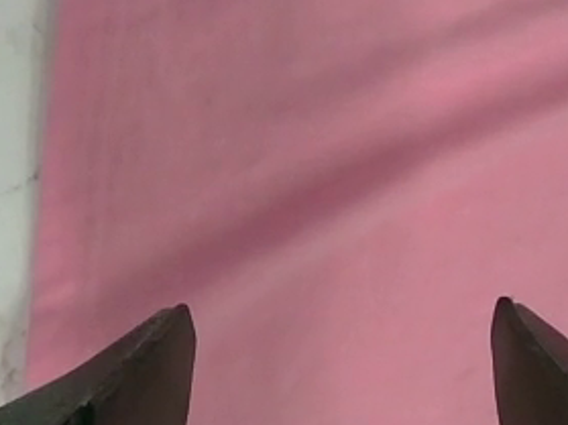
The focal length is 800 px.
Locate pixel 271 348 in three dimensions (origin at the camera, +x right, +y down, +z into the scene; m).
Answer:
(-0.004, 0.051, 0.298)

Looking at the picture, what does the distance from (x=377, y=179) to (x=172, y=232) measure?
79mm

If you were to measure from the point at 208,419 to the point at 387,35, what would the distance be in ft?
0.514

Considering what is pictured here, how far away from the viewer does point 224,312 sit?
29.1 centimetres

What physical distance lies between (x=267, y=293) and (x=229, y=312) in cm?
1.6

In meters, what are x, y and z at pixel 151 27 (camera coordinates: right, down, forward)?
(-0.044, -0.062, 0.272)

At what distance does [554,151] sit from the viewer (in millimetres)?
320

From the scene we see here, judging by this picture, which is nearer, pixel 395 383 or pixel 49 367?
pixel 49 367

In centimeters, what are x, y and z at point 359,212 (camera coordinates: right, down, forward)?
(2.9, 0.0, 30.1)

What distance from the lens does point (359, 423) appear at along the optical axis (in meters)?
0.312

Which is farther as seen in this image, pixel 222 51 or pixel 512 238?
pixel 512 238

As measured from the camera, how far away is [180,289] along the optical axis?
286 millimetres

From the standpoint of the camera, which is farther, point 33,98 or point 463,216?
point 463,216

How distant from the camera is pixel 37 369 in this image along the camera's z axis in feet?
0.906

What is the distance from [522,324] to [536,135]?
0.681 ft

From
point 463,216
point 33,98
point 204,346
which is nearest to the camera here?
point 33,98

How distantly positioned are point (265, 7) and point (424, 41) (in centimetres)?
6.2

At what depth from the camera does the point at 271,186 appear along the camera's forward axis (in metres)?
0.290

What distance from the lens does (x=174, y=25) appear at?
0.274 metres

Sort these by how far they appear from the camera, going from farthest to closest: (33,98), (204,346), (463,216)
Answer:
(463,216), (204,346), (33,98)

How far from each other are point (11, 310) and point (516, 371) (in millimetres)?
194

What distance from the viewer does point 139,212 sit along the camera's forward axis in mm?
279

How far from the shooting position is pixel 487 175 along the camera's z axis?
0.313 metres
